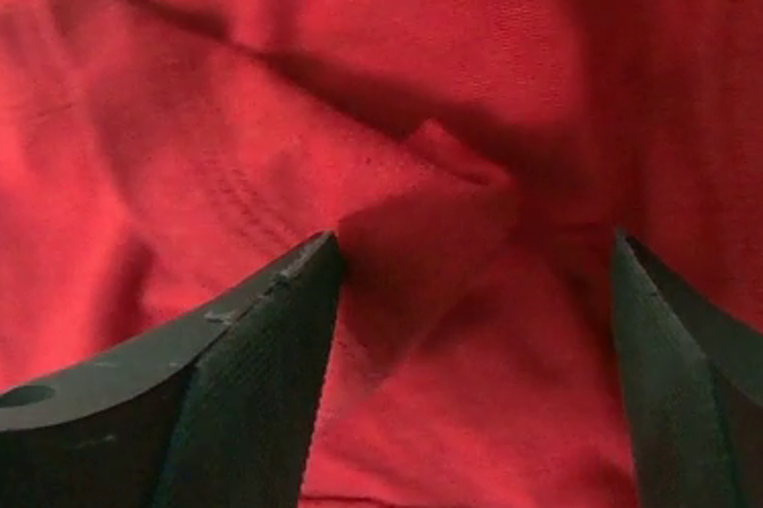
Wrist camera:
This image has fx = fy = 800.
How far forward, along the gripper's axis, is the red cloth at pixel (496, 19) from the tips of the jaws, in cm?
3 centimeters
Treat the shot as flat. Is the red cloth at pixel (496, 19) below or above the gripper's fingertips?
above
